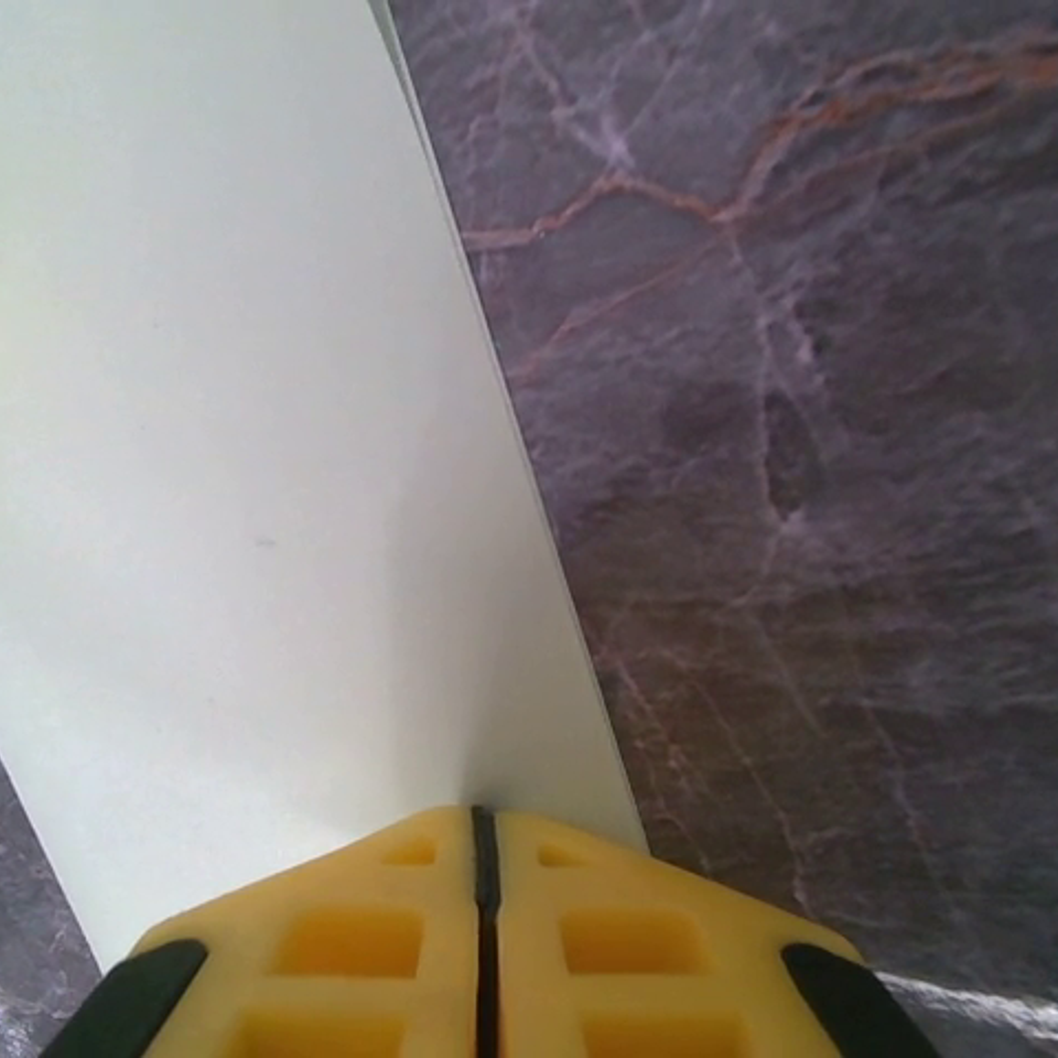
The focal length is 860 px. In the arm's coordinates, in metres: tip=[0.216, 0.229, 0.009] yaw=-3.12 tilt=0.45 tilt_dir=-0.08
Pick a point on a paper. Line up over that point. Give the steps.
Paper: at (166, 384)
Where the gripper would land: (499, 846)
Offset right in the image: about -0.037 m
Offset up in the image: about 0.048 m
Image right, in the arm's axes = (cos(yaw), sin(yaw)) = (cos(-3.12), sin(-3.12)) = (-1.000, -0.022)
Image up, in the arm's axes = (-sin(yaw), cos(yaw)) = (0.022, -1.000)
Move = offset right * image right + offset up * image up = -0.037 * (-1.000, -0.022) + 0.048 * (0.022, -1.000) = (0.038, -0.047) m
Target = tip + move = (0.216, 0.229) + (0.038, -0.047) = (0.254, 0.182) m
Length of the move = sqrt(0.038^2 + (-0.047)^2) = 0.060 m
Lined up already (within 0.02 m)? 0.060 >= 0.02, so no
